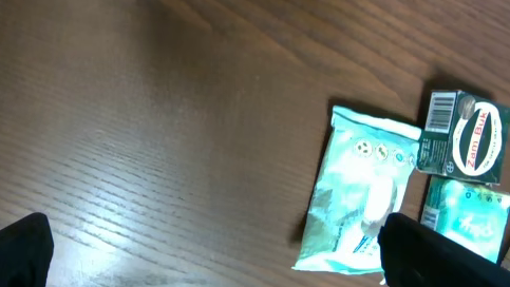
1. If I'm looking through this camera, how far away is the pale green packet at x=373, y=148?
1. 24 cm
2. 13 cm
3. 46 cm
1
2. Would a 9.2 cm advance of the TCP along its approach vector fall short of the barcode at x=444, y=99?
1. Yes
2. No
1
3. Where does the barcode at x=444, y=99 sit laterally compared with the fingertips?
1. left: 18 cm
2. right: 18 cm
2
4. After a 20 cm push forward along its pointing axis, is the end effector still shy of the snack bag at x=467, y=210?
1. No
2. Yes
1
5. Sideways, where's the pale green packet at x=373, y=148 compared to the fingertips?
1. left: 12 cm
2. right: 12 cm
2
